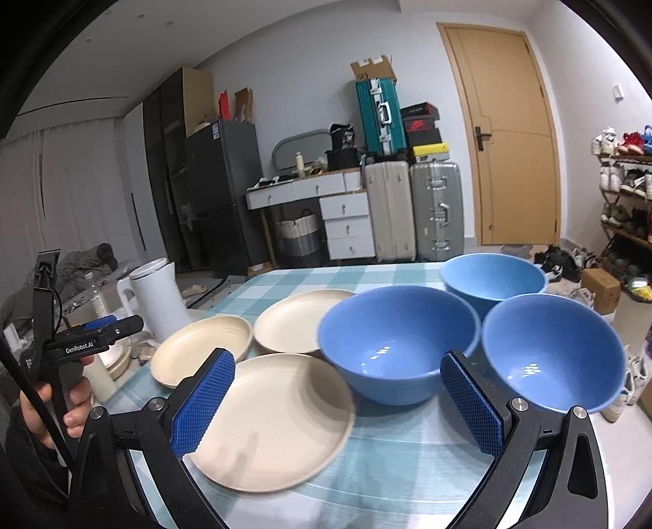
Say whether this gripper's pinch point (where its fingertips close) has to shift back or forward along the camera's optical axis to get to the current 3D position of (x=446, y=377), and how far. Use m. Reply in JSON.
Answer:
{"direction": "back", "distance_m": 0.033}

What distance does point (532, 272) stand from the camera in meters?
0.283

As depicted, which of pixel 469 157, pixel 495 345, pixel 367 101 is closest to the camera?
pixel 495 345

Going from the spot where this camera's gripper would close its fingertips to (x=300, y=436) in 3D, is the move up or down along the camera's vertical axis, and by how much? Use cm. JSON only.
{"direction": "down", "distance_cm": 11.7}

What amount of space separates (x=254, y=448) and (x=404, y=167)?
167.4 cm

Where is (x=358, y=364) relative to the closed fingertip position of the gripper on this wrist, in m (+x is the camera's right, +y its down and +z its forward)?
(0.022, 0.064, 0.154)

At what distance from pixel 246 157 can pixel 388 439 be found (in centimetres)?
241.7

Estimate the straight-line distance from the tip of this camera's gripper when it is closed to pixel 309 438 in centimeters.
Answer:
14.2

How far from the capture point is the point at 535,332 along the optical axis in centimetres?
21.6

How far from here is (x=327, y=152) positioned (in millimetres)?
1667

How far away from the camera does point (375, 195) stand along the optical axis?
64.35 inches

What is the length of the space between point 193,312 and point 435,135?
1792 mm

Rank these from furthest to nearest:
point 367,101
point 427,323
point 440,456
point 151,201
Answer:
point 151,201 → point 367,101 → point 427,323 → point 440,456

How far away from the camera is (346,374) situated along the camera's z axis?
0.641ft

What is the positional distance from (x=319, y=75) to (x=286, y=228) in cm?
152.0

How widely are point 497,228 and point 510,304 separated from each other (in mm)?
2169

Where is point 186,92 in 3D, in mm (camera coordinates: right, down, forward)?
(-1537, -1891, 1599)

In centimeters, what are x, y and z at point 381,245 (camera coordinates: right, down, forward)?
(31.0, -24.7, 178.0)

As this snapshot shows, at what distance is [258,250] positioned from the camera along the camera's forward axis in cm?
220.5

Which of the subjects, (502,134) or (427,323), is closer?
(427,323)

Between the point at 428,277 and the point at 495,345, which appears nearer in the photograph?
the point at 495,345

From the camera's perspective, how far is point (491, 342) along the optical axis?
0.211 m

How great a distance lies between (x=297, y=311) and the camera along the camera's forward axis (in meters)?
0.463

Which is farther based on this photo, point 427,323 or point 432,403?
point 427,323

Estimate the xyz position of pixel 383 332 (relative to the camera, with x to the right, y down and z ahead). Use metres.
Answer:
(0.057, 0.067, 0.311)

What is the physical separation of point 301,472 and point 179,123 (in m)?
2.897

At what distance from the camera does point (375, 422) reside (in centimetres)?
22.1
